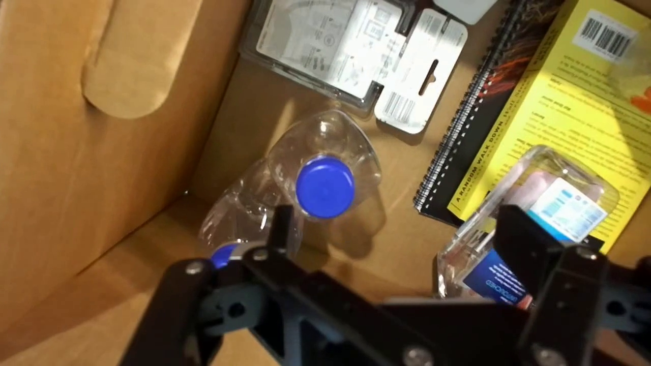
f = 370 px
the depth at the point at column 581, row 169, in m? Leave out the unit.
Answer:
0.280
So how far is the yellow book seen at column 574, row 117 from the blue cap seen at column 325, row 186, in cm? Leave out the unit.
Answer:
24.6
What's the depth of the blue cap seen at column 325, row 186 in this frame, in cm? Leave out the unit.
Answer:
19.2
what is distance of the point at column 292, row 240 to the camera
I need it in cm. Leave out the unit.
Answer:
14.1
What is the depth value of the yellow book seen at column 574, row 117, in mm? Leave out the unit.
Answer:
311
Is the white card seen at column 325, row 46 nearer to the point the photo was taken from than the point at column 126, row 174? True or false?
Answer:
false
